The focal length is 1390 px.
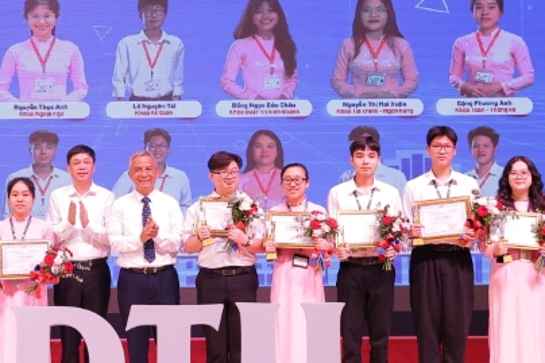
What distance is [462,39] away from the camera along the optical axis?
33.8 feet

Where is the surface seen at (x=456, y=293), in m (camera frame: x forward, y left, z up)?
(8.06, -1.04, -0.63)

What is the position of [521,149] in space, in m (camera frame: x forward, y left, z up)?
(10.32, -1.80, 0.24)

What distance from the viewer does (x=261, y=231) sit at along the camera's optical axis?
796 cm

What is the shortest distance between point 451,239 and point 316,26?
2.81 m

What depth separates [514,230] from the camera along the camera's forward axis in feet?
26.7

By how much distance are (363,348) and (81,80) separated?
2787 mm

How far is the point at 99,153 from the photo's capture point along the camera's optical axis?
10.1 m

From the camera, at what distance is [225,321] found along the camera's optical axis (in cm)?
801

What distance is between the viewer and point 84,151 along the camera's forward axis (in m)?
8.03

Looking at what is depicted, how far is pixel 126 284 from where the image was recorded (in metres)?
7.97

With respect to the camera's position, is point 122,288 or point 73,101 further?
point 73,101

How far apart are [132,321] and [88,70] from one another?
13.3ft

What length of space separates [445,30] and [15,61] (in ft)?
10.3

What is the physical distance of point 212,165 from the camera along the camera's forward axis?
799cm

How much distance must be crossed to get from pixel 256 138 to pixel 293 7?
3.29 ft

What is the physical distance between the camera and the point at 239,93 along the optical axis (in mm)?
10179

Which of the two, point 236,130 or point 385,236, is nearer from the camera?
point 385,236

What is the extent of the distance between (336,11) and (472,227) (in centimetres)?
287

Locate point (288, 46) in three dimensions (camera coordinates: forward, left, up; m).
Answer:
(10.24, -0.11, 0.99)

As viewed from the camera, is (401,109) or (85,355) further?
(401,109)
